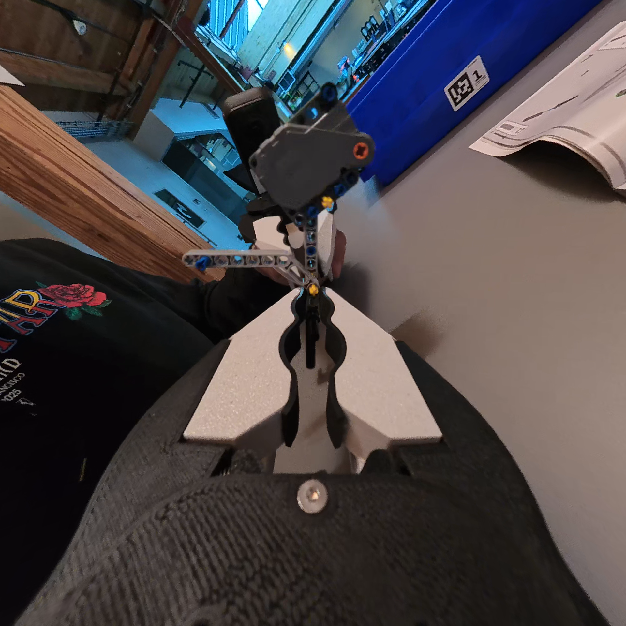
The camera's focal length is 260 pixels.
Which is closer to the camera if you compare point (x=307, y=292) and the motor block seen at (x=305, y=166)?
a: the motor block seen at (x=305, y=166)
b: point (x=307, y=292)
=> a
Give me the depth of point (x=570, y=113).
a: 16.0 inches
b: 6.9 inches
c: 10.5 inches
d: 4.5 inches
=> b
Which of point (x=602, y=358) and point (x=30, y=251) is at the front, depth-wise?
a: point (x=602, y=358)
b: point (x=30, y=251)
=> a
